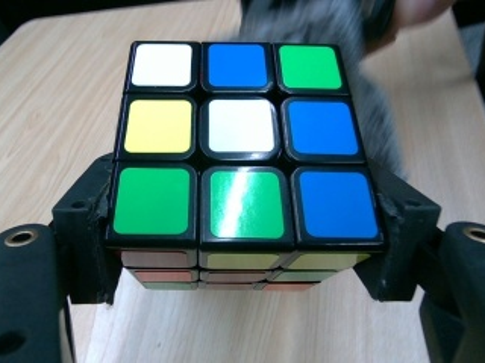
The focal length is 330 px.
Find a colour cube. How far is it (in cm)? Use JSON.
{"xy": [243, 204], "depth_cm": 7.8}
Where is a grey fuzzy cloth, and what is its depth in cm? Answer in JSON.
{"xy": [317, 21], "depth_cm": 15.1}
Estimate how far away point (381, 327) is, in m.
0.173
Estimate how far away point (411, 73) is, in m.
0.285
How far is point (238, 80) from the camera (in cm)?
9.3
